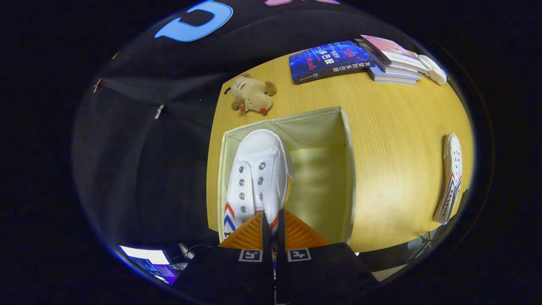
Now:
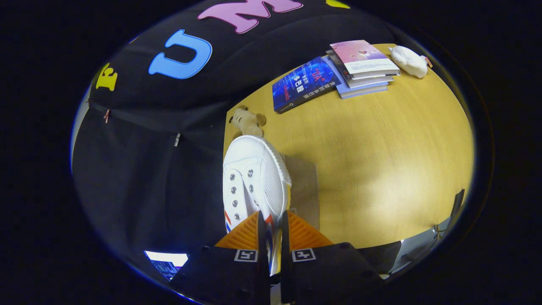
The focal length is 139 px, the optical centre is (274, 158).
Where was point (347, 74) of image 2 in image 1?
[384, 60]
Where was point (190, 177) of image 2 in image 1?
[168, 156]
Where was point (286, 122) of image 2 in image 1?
[305, 95]
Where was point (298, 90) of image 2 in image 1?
[326, 61]
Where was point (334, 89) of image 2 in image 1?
[366, 70]
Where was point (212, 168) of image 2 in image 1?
[194, 148]
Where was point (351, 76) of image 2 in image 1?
[388, 62]
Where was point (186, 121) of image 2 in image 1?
[174, 92]
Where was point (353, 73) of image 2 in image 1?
[391, 60]
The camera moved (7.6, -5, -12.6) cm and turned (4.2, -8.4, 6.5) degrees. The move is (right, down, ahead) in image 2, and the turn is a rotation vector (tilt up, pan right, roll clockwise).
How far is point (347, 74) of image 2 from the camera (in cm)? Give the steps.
Match in image 1: (384, 60)
Lens distortion: too large to triangulate
Depth ≈ 28.5 cm
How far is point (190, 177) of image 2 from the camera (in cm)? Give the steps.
Match in image 1: (168, 156)
Lens distortion: too large to triangulate
Depth ≈ 85.7 cm
